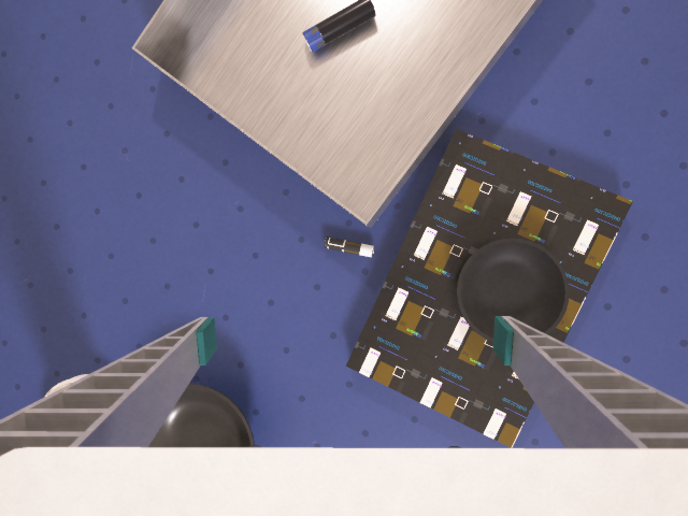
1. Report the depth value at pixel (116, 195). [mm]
About 433 millimeters.
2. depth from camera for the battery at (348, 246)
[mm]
About 393 millimeters.
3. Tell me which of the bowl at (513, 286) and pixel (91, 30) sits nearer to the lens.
The bowl at (513, 286).
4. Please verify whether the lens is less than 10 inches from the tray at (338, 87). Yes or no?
No.
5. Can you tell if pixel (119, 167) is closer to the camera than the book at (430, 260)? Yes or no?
No.
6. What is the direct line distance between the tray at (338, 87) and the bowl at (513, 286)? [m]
About 0.233 meters.
